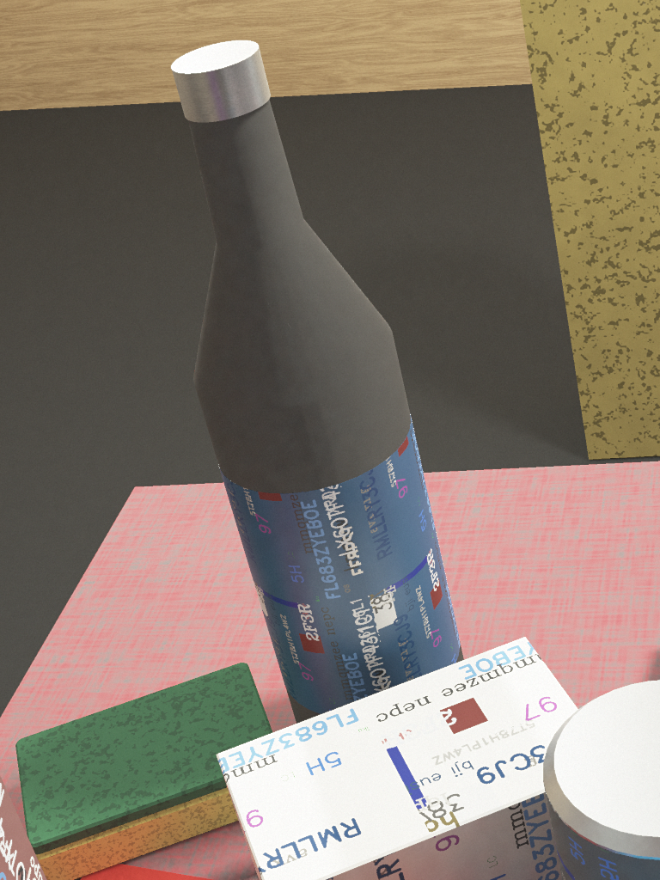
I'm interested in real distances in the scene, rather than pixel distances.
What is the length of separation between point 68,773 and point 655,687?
0.270 m

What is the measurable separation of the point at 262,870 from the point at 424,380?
2124mm

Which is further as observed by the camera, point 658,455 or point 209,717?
point 658,455

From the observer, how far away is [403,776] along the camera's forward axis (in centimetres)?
53.3

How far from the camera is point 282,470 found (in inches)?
21.33

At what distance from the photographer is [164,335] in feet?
9.800

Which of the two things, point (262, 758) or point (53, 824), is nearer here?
point (262, 758)

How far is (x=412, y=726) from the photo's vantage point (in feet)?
1.816

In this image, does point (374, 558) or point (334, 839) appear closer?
point (334, 839)

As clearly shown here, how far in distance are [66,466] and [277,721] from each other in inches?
78.87

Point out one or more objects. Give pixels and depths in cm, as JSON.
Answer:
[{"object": "sponge", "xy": [136, 773], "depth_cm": 62.3}]

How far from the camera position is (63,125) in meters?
4.316

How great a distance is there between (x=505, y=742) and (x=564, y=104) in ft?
5.167

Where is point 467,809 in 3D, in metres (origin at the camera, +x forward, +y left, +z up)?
(0.513, -0.047, -0.126)

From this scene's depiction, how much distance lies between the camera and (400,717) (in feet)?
1.835

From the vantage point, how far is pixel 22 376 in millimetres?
2967

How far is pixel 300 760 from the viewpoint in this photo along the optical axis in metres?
0.551

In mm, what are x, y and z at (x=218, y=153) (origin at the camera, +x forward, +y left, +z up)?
(504, 37, 96)
